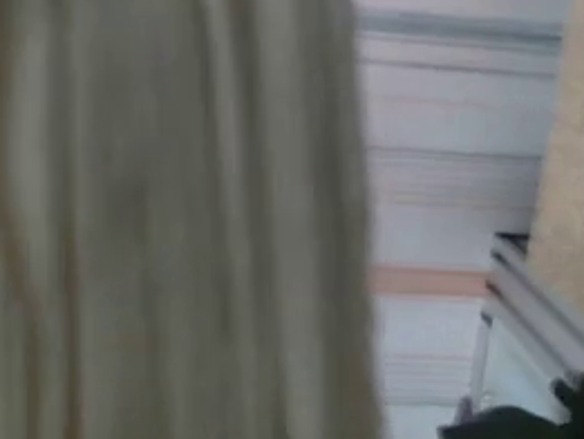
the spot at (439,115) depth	76 centimetres
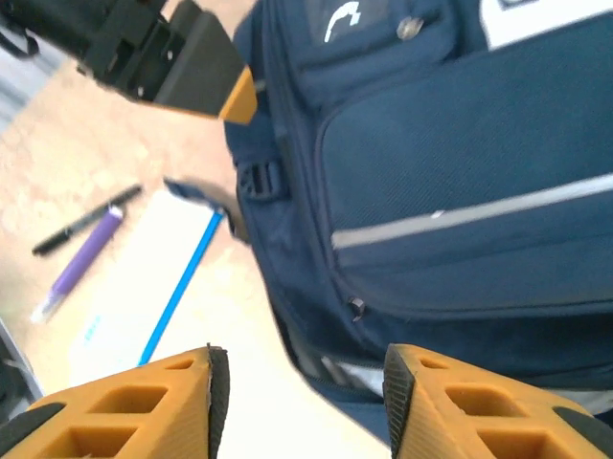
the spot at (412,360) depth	8 centimetres
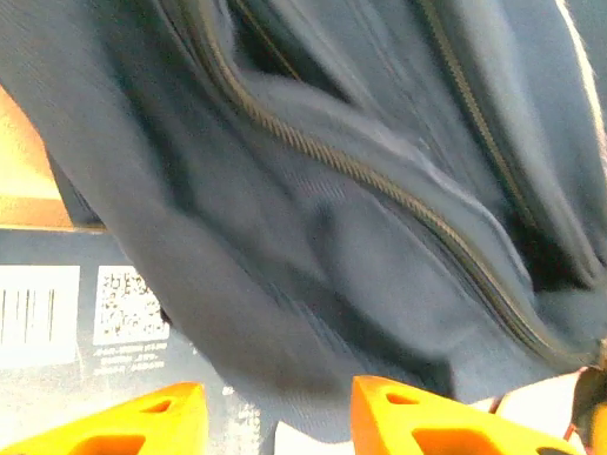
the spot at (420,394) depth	8 centimetres
